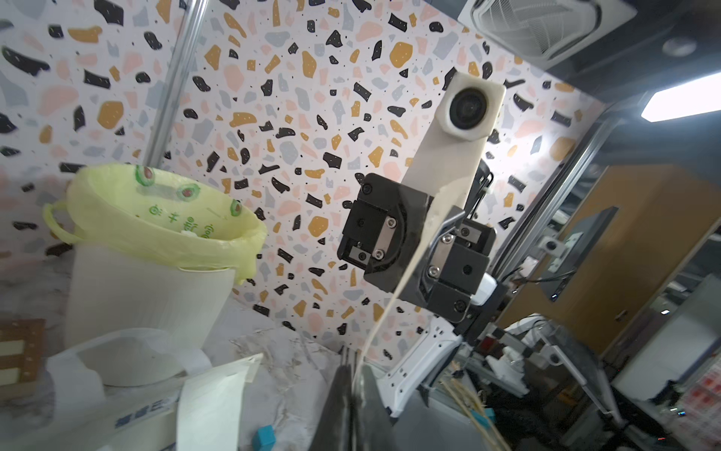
What is the depth value of the surface at <138, 339> in inches?
11.9 in

What's the range from the camera to the surface at <91, 409> in inches?
6.6 in

the depth at the surface at <502, 175> in inches?
27.6 in

Depth reading at the surface at <273, 405> in inches?
21.0 in

Which is further off, the surface at <338, 199> or the surface at <124, 182>?
The surface at <338, 199>

